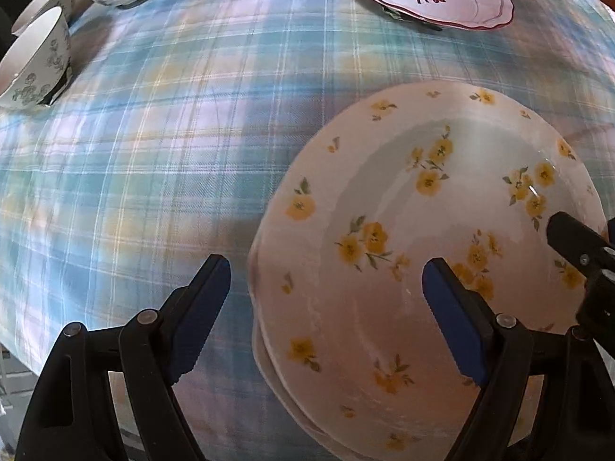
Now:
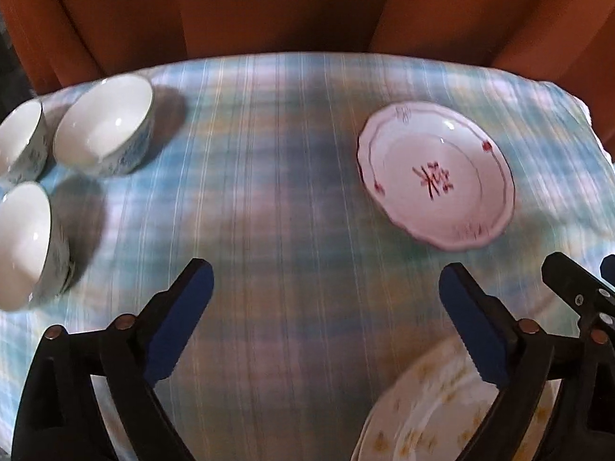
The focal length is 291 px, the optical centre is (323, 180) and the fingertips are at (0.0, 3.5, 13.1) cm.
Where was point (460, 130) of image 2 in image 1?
out of view
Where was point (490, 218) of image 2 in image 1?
[483, 19]
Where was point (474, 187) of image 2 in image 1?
[468, 4]
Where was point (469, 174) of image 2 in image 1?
out of view
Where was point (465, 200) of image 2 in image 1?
[457, 10]
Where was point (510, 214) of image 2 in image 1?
[508, 19]
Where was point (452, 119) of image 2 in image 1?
out of view
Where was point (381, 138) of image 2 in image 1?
out of view
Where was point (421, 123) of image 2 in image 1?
out of view
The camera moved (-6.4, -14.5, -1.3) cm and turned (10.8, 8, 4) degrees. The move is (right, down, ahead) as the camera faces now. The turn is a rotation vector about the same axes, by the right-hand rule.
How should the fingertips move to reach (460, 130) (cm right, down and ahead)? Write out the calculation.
Same point in image 1: out of view, so can't triangulate
Depth ≈ 30.9 cm
Right of the camera ≈ 16.0 cm
Down from the camera ≈ -5.8 cm
Offset = (right, down, depth) - fingertips = (16.0, -5.8, 30.9) - (0.0, 3.5, 13.1) = (16.0, -9.3, 17.8) cm
If I closed now, would that point be between the fingertips? no
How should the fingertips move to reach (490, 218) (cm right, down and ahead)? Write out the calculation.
Same point in image 1: (483, 19)
Lens distortion: too large to triangulate
Depth ≈ 25.0 cm
Right of the camera ≈ 16.3 cm
Down from the camera ≈ 3.7 cm
Offset = (right, down, depth) - fingertips = (16.3, 3.7, 25.0) - (0.0, 3.5, 13.1) = (16.3, 0.2, 11.9) cm
If I closed now, would that point be between the fingertips? no
